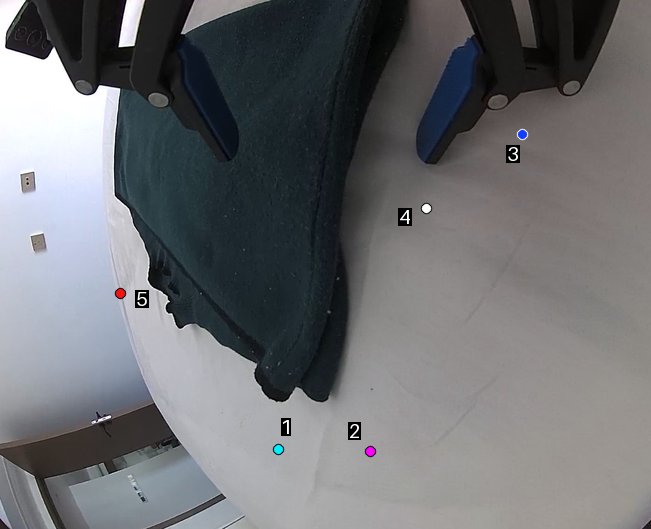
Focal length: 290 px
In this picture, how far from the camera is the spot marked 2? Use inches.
6.5in
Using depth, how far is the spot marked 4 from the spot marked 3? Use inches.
1.9in
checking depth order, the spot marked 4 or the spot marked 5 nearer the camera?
the spot marked 4
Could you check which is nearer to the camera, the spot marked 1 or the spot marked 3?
the spot marked 3
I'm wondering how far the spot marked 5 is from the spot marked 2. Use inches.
34.1in
